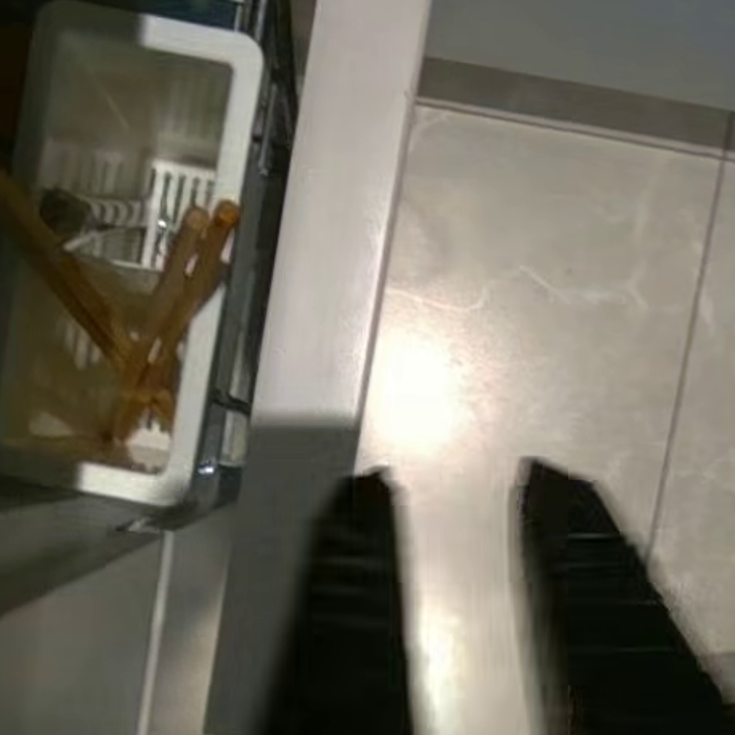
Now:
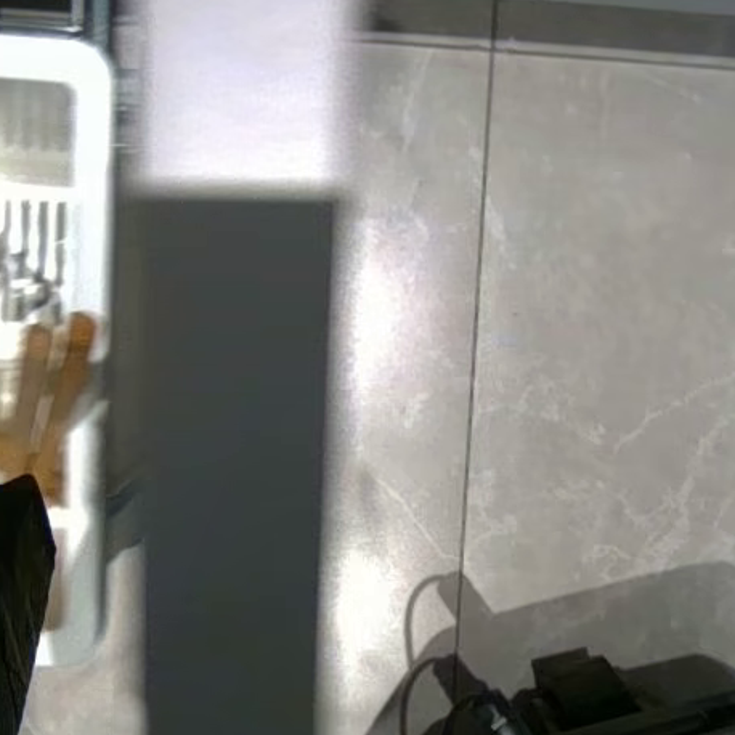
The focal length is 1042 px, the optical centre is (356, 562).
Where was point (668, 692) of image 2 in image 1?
out of view
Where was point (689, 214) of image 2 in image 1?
out of view
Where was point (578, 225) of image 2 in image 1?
out of view
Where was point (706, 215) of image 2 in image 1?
out of view
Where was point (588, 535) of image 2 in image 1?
out of view
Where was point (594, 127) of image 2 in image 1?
out of view
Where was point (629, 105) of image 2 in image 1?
out of view
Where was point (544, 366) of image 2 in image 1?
out of view
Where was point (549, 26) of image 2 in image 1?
out of view
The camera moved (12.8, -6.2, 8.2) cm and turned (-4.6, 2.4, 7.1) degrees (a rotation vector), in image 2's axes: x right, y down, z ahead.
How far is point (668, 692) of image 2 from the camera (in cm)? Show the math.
Match in image 1: out of view, so can't triangulate
Depth by eye ≈ 88.1 cm
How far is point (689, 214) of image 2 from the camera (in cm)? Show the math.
Match in image 1: out of view, so can't triangulate
Depth by eye ≈ 82.1 cm
